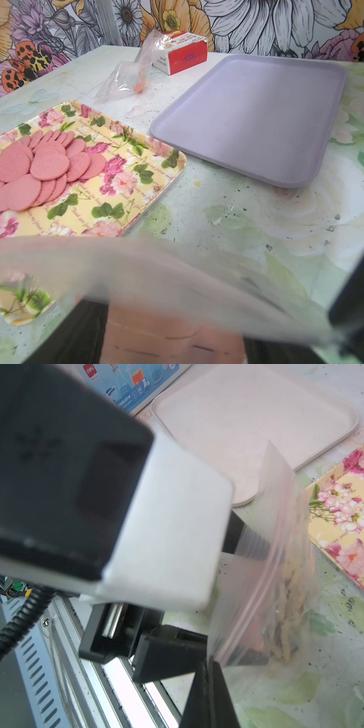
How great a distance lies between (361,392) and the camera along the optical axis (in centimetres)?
27.9

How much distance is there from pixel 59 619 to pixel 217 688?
0.28 m

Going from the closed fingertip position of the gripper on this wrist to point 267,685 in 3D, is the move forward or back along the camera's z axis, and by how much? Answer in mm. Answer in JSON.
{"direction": "forward", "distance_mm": 83}

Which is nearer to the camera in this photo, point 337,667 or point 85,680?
point 337,667

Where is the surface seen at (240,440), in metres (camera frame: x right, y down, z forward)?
(0.093, -0.153, 0.314)

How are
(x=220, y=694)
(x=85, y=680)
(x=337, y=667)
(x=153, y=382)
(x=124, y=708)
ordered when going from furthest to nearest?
(x=153, y=382)
(x=85, y=680)
(x=124, y=708)
(x=337, y=667)
(x=220, y=694)

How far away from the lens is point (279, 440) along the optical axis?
0.944ft

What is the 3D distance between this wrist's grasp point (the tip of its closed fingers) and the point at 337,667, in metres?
0.15

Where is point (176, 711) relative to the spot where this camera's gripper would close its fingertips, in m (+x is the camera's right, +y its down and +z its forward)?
(-0.018, 0.098, 0.106)

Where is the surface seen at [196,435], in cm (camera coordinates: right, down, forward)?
(2.7, -17.5, 35.3)

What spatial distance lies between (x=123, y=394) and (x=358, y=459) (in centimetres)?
39.7

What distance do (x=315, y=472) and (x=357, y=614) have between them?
169 millimetres

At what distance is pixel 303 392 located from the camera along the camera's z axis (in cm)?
31.2

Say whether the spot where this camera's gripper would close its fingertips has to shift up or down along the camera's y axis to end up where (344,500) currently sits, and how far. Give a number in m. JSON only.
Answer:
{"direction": "up", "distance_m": 0.104}

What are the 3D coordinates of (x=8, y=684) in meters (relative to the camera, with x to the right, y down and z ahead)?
(-0.209, 0.158, 0.274)

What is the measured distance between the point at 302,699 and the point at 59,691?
260mm

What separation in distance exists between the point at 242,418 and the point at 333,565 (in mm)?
262

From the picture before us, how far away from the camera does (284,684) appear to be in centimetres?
17.1

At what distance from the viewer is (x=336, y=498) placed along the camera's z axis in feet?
0.73

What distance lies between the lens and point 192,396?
0.41m

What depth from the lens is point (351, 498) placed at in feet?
0.71

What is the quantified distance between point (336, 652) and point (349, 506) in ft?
0.49

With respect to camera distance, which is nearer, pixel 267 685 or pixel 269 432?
pixel 267 685

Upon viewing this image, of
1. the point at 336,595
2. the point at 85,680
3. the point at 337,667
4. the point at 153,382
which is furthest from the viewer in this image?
the point at 153,382

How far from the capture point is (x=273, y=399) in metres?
0.33

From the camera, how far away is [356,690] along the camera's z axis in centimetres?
15.1
